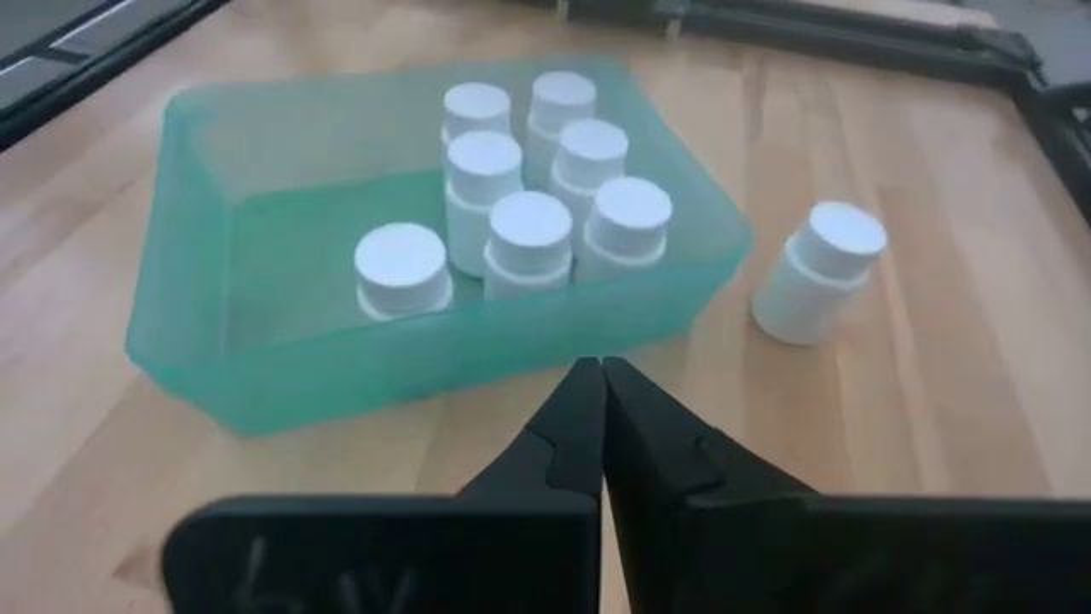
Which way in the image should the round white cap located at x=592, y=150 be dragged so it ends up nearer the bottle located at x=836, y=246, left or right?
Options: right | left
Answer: right
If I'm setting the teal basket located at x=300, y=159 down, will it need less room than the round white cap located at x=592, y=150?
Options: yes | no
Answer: no
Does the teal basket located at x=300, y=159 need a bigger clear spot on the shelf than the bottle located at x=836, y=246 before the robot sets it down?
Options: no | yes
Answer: yes
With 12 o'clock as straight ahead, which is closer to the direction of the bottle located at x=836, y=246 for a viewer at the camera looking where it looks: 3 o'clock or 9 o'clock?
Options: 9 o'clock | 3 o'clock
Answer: 3 o'clock
